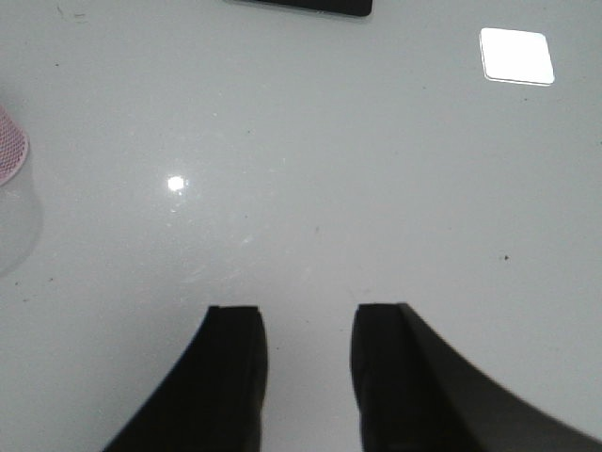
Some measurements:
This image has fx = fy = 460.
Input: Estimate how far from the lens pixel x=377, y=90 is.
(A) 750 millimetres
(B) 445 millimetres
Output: B
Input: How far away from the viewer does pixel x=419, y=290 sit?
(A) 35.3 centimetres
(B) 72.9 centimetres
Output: A
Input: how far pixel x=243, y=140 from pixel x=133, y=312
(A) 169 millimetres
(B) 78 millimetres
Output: A
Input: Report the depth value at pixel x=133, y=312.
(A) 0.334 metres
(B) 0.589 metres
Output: A
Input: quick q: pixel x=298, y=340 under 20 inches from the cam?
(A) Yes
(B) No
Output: A
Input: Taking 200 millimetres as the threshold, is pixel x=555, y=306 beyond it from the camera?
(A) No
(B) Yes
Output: B
